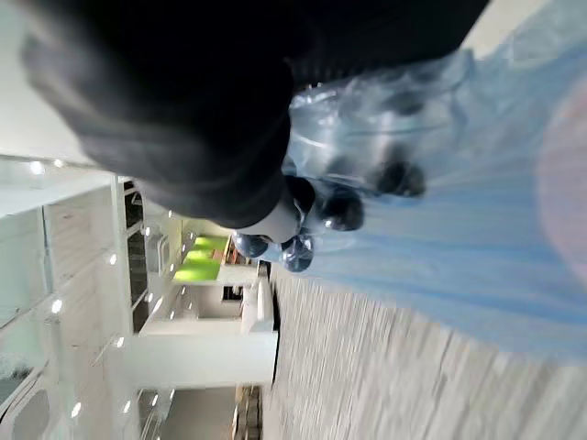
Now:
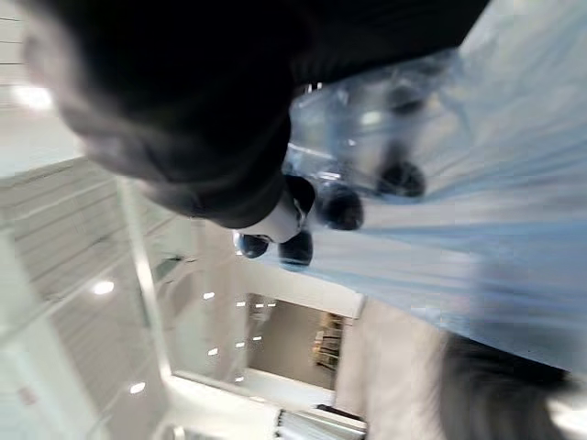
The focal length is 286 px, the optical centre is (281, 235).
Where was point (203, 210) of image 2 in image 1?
on the gripper
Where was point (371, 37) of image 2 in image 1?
on the gripper
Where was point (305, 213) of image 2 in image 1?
on the gripper
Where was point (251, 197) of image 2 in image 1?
on the gripper
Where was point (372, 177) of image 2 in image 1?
moved
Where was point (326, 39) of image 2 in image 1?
on the gripper
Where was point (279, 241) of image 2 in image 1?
on the gripper
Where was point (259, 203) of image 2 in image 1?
on the gripper
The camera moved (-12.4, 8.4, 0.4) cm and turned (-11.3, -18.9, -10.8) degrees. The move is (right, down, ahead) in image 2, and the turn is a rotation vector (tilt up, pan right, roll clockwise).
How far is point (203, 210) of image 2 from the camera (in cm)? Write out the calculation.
Match in image 1: it moves with the camera, so can't triangulate
Depth by eye ~ 6.1 cm
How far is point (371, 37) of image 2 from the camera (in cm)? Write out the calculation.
Match in image 1: it moves with the camera, so can't triangulate
Depth by eye ~ 5.8 cm
